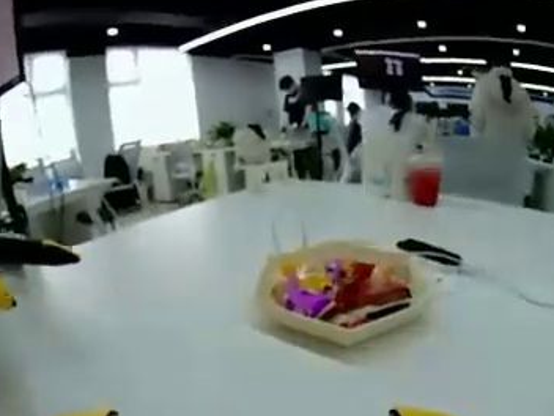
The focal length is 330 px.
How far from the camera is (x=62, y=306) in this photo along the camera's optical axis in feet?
1.323

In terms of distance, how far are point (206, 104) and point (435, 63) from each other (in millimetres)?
4547

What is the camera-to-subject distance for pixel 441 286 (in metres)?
0.401

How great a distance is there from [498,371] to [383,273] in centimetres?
19.8

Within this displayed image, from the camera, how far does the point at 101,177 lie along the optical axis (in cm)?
459.0

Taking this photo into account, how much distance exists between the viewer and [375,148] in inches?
35.00

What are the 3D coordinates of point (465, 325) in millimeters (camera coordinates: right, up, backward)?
(211, -120, -310)

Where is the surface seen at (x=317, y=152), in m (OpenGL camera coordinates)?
(0.510, 0.715, -4.188)

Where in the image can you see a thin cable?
[548,290]

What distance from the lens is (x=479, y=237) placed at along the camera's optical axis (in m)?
0.569

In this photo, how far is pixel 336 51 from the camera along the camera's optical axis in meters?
6.203

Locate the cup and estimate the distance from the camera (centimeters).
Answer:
(424,180), 78.1 centimeters

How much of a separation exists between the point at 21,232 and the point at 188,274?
0.676 meters

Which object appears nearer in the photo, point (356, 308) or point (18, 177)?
point (356, 308)

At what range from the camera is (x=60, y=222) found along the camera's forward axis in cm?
233.4

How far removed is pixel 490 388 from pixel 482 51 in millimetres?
6984

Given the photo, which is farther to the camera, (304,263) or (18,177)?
(18,177)

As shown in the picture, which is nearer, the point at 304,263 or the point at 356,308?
the point at 356,308

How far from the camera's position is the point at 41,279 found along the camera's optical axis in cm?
50.3
